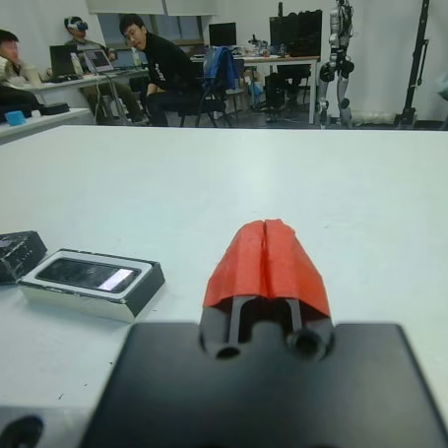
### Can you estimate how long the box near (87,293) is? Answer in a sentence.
Physically, the box near (87,293) is about 0.107 m in length.

